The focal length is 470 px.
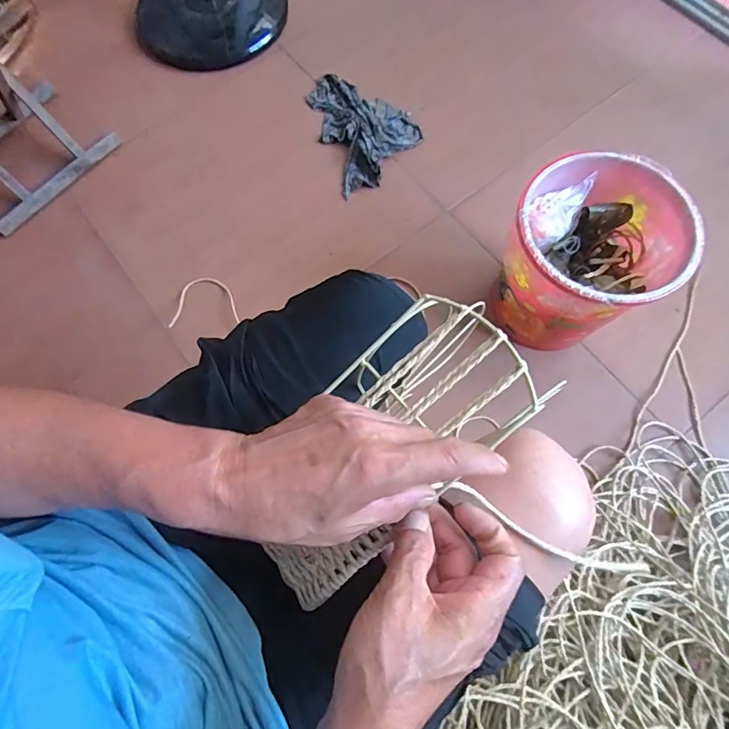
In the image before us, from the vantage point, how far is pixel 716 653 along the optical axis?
0.64 metres

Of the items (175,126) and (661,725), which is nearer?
(661,725)

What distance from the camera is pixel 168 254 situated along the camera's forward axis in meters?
0.94

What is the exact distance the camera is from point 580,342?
33.87 inches

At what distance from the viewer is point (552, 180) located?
71.0 cm

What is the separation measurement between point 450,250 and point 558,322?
0.953 feet

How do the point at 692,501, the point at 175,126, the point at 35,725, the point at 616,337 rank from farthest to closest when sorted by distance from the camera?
the point at 175,126
the point at 616,337
the point at 692,501
the point at 35,725

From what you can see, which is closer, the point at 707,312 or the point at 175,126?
the point at 707,312

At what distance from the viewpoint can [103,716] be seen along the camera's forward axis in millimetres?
268

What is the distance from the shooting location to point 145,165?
99.7 centimetres

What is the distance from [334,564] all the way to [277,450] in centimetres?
12.0

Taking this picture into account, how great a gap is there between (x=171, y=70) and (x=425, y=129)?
604mm

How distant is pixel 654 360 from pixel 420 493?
2.407 ft

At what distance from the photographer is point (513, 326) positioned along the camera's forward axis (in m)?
0.85

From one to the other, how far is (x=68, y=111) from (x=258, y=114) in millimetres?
451

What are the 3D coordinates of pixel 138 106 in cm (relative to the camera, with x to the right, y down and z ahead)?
(-53.1, -60.6, 109.3)

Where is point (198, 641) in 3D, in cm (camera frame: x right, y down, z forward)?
(-11.4, 18.9, 32.2)

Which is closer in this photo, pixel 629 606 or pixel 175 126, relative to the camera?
pixel 629 606

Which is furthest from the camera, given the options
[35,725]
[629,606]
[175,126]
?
[175,126]

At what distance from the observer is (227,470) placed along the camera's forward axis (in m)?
0.27

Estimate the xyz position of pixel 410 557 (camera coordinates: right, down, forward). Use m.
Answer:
(0.028, 0.118, 0.292)

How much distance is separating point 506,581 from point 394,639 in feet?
0.27

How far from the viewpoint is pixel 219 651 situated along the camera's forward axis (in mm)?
328
